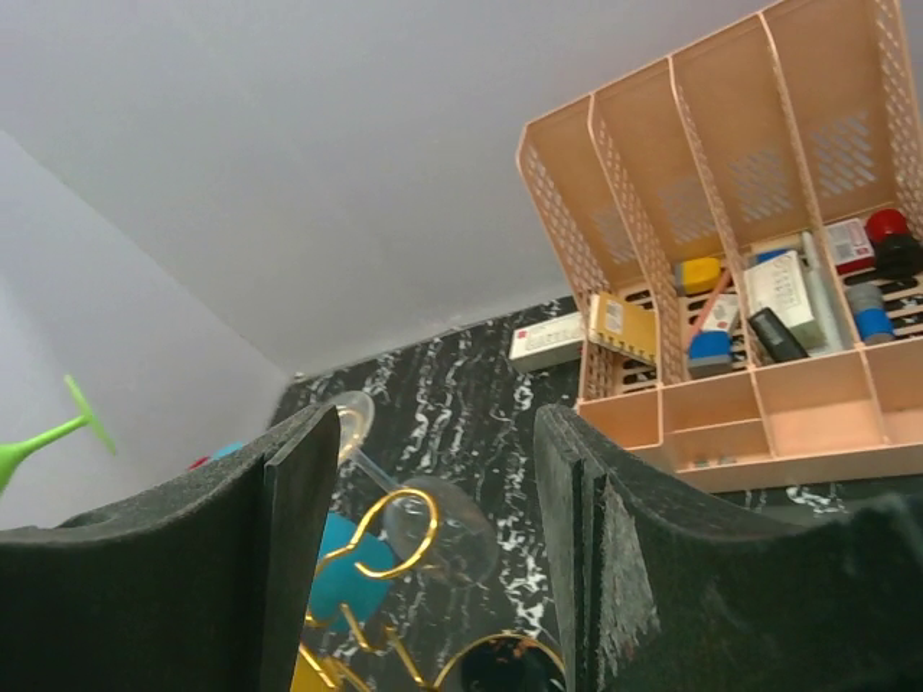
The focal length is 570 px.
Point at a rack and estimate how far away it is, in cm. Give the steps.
Location: (773, 129)
Endpoints: (709, 36), (750, 488)
Size in pixels = √((750 − 709)² + (488 − 36)²) = 454 px
Actual size ≈ 41.6 cm
Depth = focal length × actual size ÷ size in pixels = 570 × 41.6 ÷ 454 = 52.2 cm
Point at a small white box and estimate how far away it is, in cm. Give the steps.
Location: (553, 342)
Endpoints: (542, 323), (552, 365)
Size in pixels = √((552 − 542)² + (365 − 323)²) = 43 px
Actual size ≈ 6.0 cm
Depth = focal length × actual size ÷ size in pixels = 570 × 6.0 ÷ 43 = 79.5 cm
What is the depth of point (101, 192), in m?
0.915
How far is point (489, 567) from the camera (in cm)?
45.5
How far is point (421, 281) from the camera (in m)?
0.923
